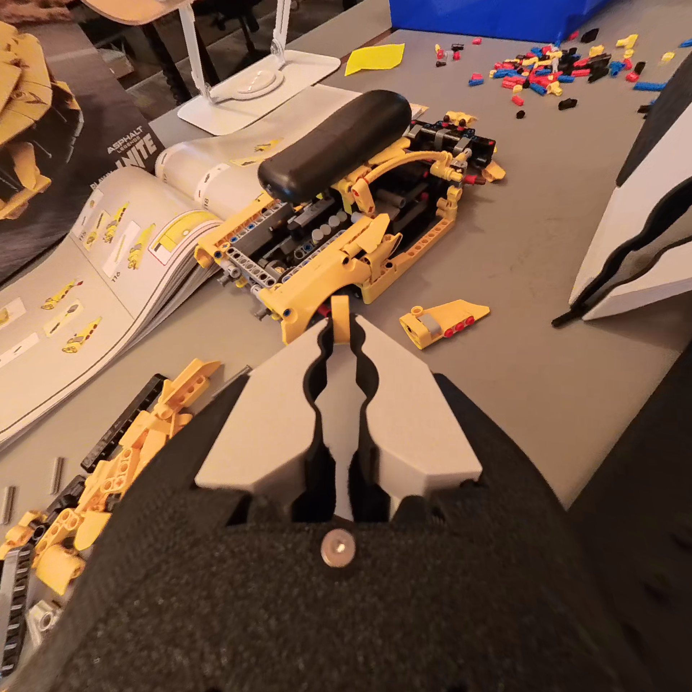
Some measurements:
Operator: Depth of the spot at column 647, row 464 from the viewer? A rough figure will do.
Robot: 0.12 m
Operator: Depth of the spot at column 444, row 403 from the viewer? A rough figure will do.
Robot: 0.08 m
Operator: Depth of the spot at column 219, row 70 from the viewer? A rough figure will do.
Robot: 2.16 m
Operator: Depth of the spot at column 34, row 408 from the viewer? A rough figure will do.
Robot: 0.22 m
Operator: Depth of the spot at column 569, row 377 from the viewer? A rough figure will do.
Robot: 0.16 m
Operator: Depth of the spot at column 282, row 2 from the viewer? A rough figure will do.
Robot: 0.39 m
